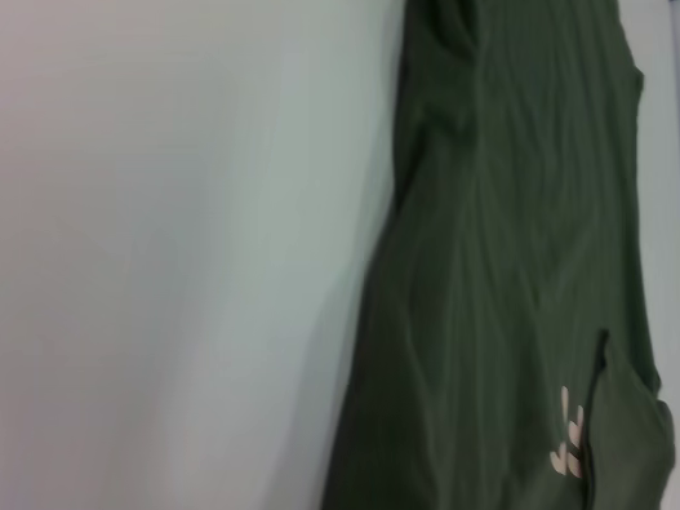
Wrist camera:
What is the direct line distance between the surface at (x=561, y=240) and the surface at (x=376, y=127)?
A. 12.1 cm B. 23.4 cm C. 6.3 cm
B. 23.4 cm
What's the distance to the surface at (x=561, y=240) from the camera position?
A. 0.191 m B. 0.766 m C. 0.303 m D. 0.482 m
D. 0.482 m
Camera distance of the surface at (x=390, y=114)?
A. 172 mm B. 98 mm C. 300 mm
C. 300 mm
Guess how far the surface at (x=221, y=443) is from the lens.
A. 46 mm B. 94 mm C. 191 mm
C. 191 mm
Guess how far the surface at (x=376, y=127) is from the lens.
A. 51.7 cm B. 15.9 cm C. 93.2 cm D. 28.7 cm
D. 28.7 cm
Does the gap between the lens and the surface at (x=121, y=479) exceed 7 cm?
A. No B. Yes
B. Yes
